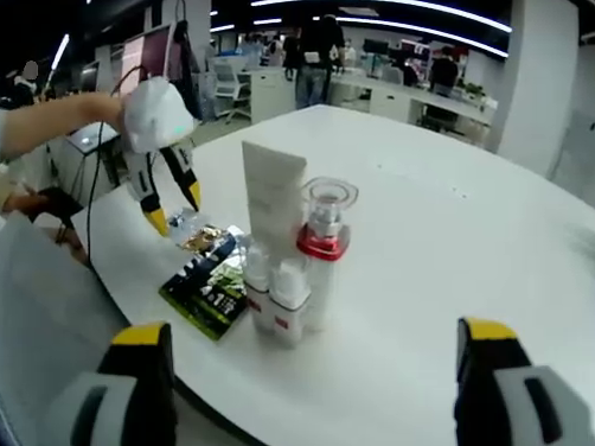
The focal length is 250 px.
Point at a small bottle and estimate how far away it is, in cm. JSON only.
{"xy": [288, 293], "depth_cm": 18.1}
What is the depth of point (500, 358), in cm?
6.0
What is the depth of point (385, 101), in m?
2.170
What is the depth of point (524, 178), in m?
0.700
